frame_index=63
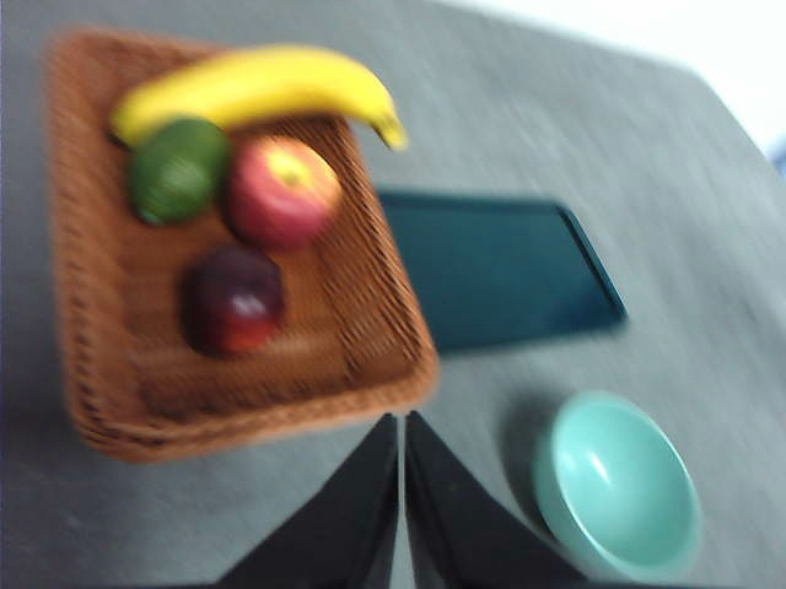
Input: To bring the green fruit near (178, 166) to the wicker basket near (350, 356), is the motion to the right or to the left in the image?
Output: right
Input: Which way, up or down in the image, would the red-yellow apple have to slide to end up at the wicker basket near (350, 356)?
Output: down
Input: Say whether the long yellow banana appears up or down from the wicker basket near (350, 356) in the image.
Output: up
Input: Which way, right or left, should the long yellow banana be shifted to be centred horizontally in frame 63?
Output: right
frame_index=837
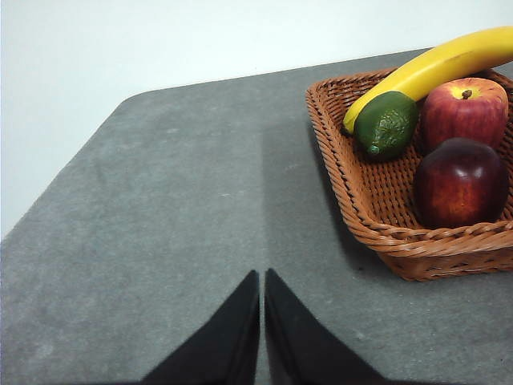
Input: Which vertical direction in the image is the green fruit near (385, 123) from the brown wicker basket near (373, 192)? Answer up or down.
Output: up
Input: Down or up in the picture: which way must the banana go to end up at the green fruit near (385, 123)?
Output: down
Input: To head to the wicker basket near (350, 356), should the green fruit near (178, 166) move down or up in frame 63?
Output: down
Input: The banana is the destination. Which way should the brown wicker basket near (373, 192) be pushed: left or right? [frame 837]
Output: right
